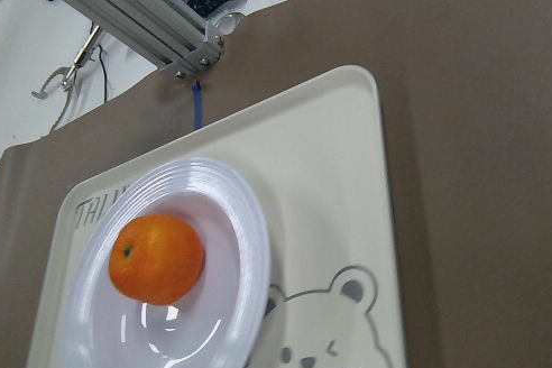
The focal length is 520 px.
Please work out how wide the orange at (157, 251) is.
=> 7.0 cm wide.
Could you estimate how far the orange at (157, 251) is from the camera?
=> It's roughly 38.9 cm from the lens.
